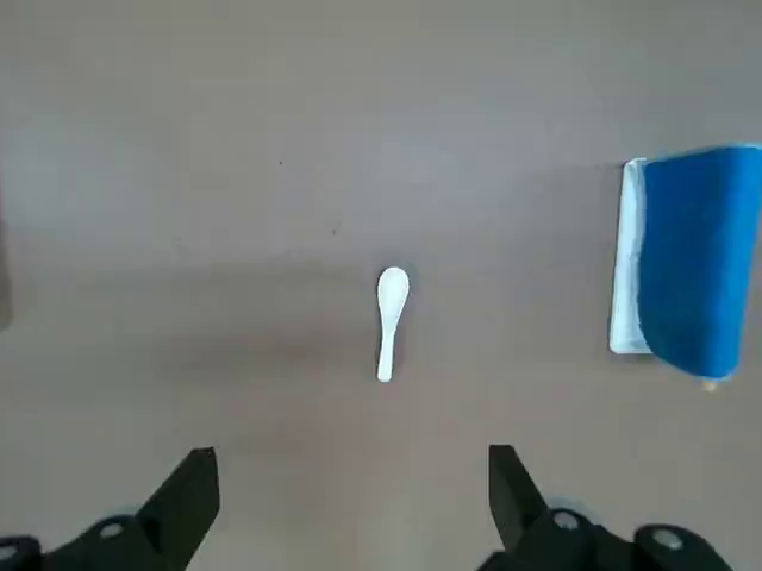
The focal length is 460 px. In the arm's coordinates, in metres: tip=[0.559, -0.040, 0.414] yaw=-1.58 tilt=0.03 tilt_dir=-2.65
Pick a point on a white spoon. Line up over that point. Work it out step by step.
White spoon: at (393, 282)
Spot straight below the gripper: (371, 284)
Gap right in the image ≈ 0.026 m
Gap up in the image ≈ 0.004 m
Image right, in the arm's axes = (cos(yaw), sin(yaw)) = (cos(-1.58), sin(-1.58)) = (-0.009, -1.000)
Image up, in the arm's axes = (-sin(yaw), cos(yaw)) = (1.000, -0.009)
Move = gap right × image right + gap up × image up = 0.026 × (-0.009, -1.000) + 0.004 × (1.000, -0.009) = (0.004, -0.026) m
Target = tip + move = (0.559, -0.040) + (0.004, -0.026) = (0.563, -0.066) m
Length of the move = √(0.004² + (-0.026)²) = 0.026 m
Lined up before the move (within 0.02 m)? 0.026 ≥ 0.02, so no
